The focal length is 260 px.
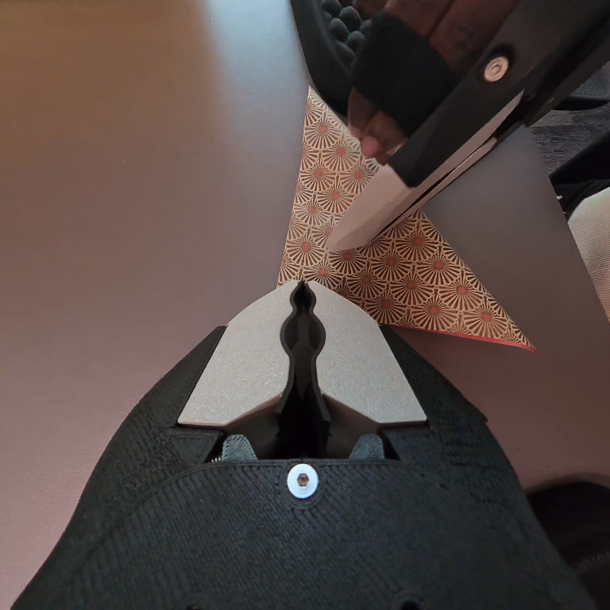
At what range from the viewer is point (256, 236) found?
0.496 ft

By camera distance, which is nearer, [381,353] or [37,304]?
[381,353]

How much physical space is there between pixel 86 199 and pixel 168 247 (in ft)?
0.181

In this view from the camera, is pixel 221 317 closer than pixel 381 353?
No

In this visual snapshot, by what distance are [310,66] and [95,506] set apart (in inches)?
9.78

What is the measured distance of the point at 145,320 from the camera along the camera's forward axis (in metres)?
0.134

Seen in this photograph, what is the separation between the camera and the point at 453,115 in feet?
0.266

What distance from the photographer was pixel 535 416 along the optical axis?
0.143 metres

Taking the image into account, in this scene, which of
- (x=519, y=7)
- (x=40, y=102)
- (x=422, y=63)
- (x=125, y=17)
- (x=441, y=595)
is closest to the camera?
(x=441, y=595)

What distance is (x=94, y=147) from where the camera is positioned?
0.153m

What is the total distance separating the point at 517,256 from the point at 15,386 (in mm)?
286

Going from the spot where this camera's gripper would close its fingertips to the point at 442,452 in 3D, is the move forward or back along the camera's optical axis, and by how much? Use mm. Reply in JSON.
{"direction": "back", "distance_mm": 86}

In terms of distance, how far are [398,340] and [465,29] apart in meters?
0.099

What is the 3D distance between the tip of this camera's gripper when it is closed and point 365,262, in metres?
0.040

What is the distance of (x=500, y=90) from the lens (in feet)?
0.240

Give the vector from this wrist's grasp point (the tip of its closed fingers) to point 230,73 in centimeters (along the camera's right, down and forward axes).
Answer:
(-5.1, -15.0, 3.3)

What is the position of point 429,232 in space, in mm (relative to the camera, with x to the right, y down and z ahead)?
(76, -44, 157)

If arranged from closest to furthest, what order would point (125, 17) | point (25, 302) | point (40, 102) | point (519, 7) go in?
point (519, 7), point (25, 302), point (40, 102), point (125, 17)

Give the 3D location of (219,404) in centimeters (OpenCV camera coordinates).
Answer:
(-2.3, 2.7, 6.8)

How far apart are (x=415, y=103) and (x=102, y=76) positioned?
7.86 inches

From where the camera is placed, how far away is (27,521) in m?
0.109

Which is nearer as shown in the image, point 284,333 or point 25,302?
point 284,333

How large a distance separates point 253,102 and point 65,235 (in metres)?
0.142

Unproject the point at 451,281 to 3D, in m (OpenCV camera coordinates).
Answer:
(0.085, -0.014, 0.148)

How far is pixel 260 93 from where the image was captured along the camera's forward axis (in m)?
0.176

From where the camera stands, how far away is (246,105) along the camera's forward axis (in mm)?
172

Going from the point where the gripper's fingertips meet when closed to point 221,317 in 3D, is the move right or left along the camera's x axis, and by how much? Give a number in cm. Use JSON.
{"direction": "left", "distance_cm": 4.4}
